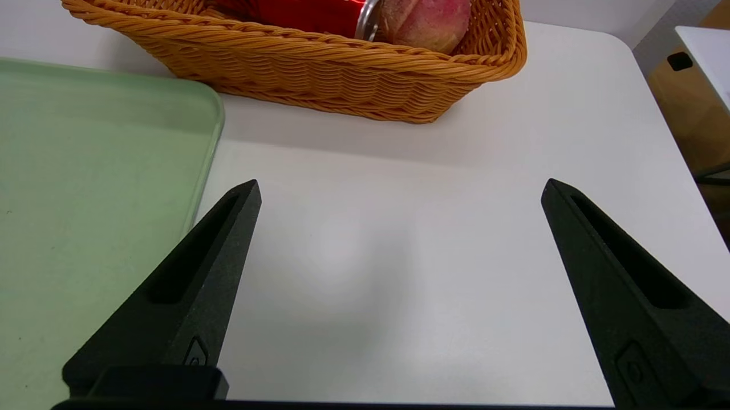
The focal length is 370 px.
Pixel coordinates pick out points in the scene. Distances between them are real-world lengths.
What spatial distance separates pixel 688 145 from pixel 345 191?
1800 millimetres

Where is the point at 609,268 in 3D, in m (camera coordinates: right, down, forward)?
(0.058, 0.014, 0.088)

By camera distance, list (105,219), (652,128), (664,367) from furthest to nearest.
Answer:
(652,128)
(105,219)
(664,367)

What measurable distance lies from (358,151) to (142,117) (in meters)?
0.17

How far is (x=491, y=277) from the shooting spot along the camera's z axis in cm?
25.9

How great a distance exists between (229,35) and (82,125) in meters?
0.15

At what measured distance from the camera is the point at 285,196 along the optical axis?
27.2cm

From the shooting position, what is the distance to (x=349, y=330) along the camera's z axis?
228 mm

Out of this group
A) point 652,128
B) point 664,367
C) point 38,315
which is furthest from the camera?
point 652,128

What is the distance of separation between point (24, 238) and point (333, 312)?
0.653 ft

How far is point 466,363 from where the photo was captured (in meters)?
0.23

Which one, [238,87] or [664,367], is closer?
[664,367]

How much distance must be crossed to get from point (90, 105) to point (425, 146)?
27.1 cm

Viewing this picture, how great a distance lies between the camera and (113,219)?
0.24m

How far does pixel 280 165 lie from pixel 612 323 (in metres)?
0.24

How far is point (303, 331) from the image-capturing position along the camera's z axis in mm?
224

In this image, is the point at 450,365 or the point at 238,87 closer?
the point at 450,365

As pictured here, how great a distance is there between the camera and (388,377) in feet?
0.71

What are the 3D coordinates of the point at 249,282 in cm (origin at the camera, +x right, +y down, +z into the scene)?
(-7.5, 4.6, 23.6)

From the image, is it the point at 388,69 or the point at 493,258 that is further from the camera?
the point at 493,258

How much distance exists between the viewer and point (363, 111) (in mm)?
310

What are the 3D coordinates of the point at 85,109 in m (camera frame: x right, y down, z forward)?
(-0.221, -0.078, 0.288)

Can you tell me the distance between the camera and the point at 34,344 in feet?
0.66
